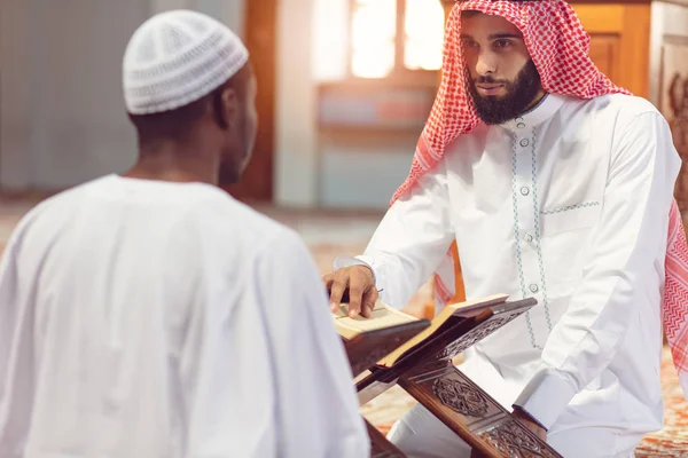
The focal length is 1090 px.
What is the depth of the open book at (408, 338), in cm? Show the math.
Edges: (338, 308), (506, 299)
Actual size ≈ 33.9 cm
Apparent size = √((506 − 338)² + (308 − 299)²) = 168 px
Distance from the camera = focal length × actual size / apparent size = 1090 × 33.9 / 168 = 219.9 cm
